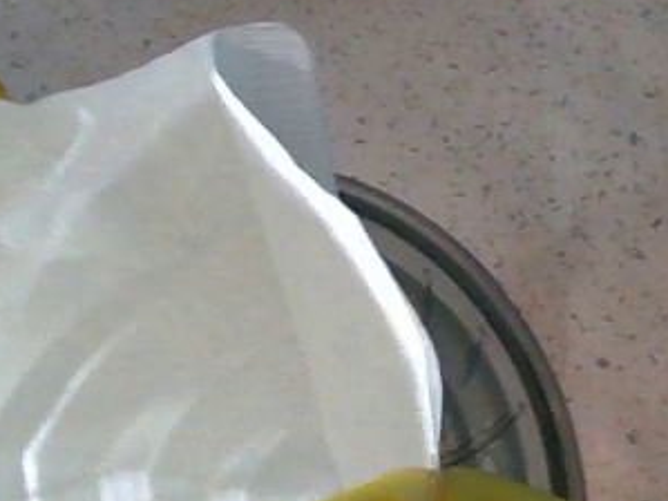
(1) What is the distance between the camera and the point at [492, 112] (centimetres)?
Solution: 29.6
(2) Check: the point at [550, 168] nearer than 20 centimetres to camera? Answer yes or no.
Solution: no
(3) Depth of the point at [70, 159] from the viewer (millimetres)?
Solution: 103
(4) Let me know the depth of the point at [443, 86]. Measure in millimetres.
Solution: 303
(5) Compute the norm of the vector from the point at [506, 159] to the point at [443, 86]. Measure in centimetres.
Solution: 3.5
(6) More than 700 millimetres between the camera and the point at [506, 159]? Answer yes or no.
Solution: no
